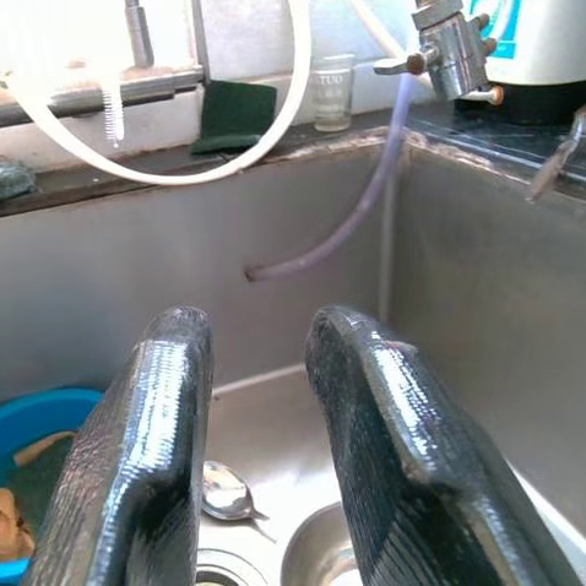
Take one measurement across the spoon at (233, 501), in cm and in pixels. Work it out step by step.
Physical span ≈ 3.7 cm
Endpoints: (233, 471), (233, 520)
Apparent span = 520 - 471 = 49 px
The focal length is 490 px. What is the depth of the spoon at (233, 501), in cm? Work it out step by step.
Depth = focal length × physical span / apparent span = 490 × 3.7 / 49 = 37.0 cm
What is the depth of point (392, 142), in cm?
41.2
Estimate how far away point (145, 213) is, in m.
0.391
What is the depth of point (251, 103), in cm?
42.0
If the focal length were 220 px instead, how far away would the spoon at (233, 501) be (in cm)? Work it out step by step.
Depth = focal length × physical span / apparent span = 220 × 3.7 / 49 = 16.6 cm
